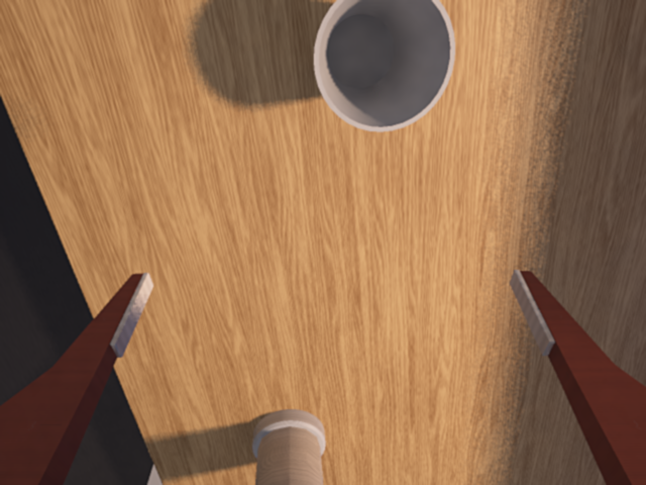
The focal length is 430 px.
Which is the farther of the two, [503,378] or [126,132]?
[503,378]

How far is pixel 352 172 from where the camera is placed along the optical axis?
0.395 metres

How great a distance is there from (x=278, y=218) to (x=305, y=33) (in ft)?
0.531

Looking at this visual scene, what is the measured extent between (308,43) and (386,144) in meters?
0.108

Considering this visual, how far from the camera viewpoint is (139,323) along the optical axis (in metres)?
0.451

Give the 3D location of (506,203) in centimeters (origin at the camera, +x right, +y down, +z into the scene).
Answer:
(18.1, -3.8, 42.2)

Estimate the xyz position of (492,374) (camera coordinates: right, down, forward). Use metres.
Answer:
(0.207, 0.161, 0.523)

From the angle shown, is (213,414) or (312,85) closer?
(312,85)

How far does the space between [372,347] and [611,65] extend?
355mm

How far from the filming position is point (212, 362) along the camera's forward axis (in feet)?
1.579

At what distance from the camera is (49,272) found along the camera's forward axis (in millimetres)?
733

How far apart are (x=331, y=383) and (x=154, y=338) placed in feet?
0.681

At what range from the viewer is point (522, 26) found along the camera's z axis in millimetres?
351

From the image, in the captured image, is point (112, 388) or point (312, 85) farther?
point (112, 388)

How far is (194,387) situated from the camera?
496 millimetres

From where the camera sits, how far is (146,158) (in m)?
0.375

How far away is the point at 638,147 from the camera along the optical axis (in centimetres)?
40.6
